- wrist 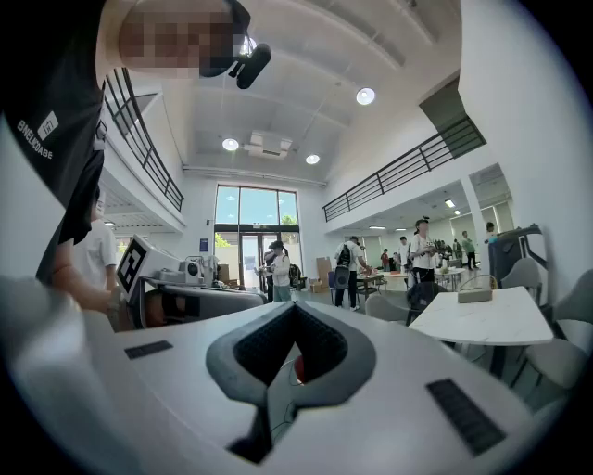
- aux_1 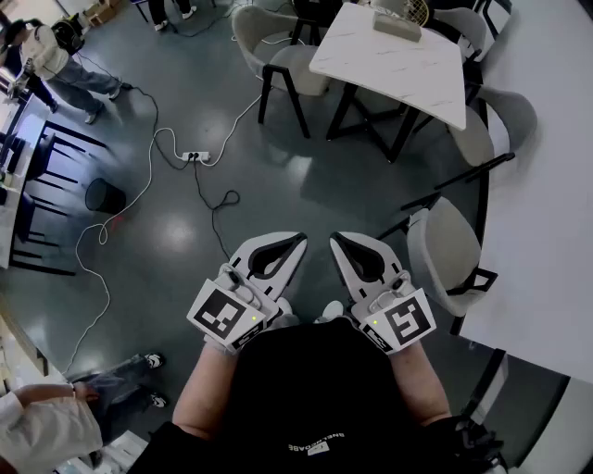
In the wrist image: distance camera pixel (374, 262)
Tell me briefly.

Pixel (374, 262) lies at roughly 5.50 m from the camera.

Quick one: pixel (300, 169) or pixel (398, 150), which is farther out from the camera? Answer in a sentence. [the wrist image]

Seen from the camera, of pixel (398, 150) and pixel (300, 169) the further one is pixel (300, 169).

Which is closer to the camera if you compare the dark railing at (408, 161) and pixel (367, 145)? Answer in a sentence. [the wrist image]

Of the dark railing at (408, 161) and pixel (367, 145), nearest the camera position is the dark railing at (408, 161).

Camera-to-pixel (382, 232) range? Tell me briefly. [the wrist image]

The range from the camera to pixel (382, 232) is 5.83 m.

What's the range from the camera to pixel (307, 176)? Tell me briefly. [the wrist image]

The camera is separated from pixel (307, 176) by 5.99 m.

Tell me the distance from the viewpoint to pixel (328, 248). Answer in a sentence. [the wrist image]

Seen from the camera, pixel (328, 248) lies at a depth of 5.86 m.

